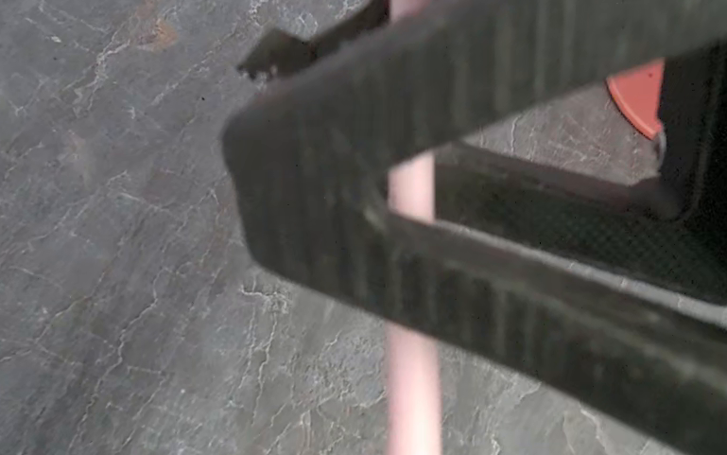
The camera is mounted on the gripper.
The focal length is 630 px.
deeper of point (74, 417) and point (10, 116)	point (10, 116)
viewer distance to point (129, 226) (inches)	11.3
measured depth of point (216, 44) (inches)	13.7
